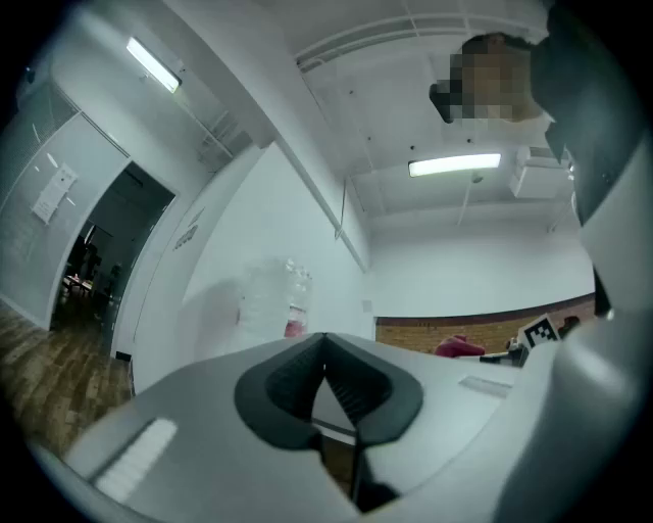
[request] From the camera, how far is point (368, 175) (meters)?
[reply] 2.03
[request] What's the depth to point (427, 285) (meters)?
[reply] 2.30
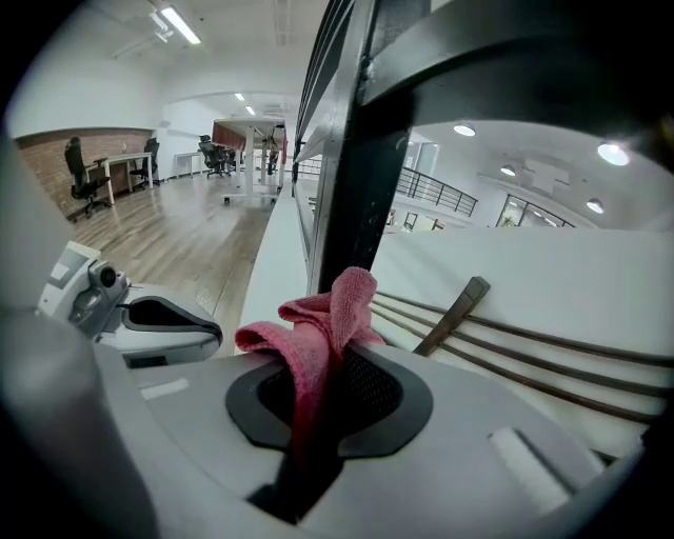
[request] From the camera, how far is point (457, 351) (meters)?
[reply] 1.10
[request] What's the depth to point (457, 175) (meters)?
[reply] 4.20
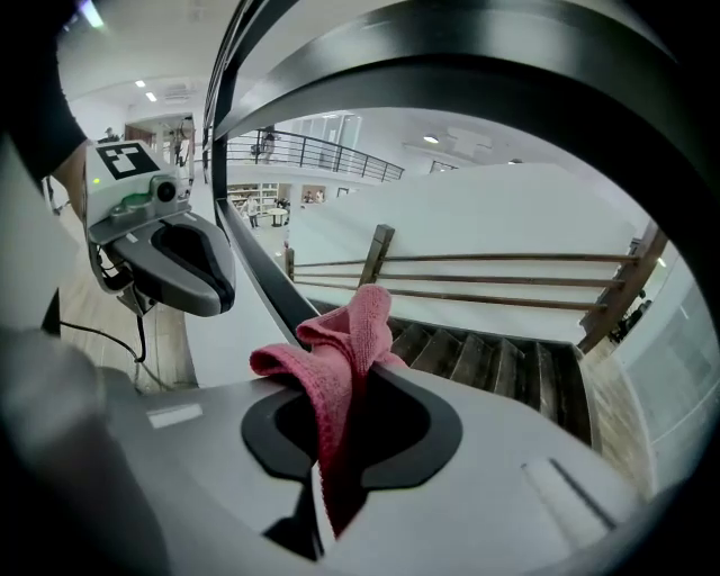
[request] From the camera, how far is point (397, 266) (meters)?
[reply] 1.61
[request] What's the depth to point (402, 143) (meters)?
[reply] 5.26
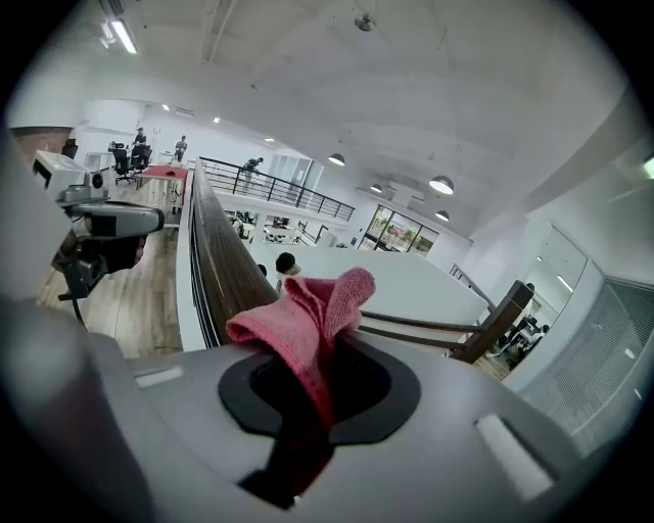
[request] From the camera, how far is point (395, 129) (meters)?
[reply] 2.87
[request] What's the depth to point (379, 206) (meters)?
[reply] 7.18
